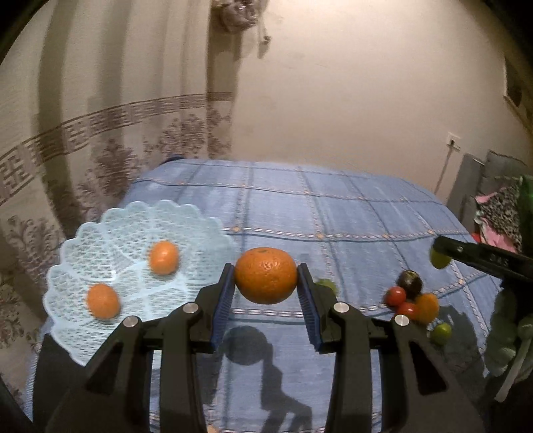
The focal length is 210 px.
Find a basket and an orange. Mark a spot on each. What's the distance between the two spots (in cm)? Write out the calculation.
Basket: at (100, 240), depth ≈ 20.1 cm
Orange: at (265, 275), depth ≈ 10.6 cm
Difference across the image ≈ 21.3 cm
Depth difference = 20.1 − 10.6 = 9.5 cm
Distance = √(difference across the image² + depth difference²) = √(21.3² + 9.5²) = 23.3 cm
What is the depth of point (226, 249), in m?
0.20
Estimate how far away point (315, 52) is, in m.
0.79
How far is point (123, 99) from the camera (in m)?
0.29
